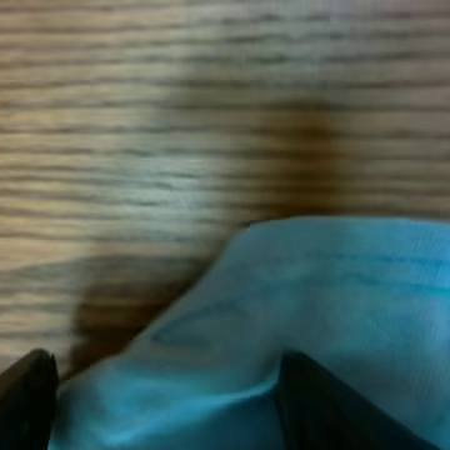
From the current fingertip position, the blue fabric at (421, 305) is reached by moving 5 centimeters right, 2 centimeters up and 0 centimeters back.
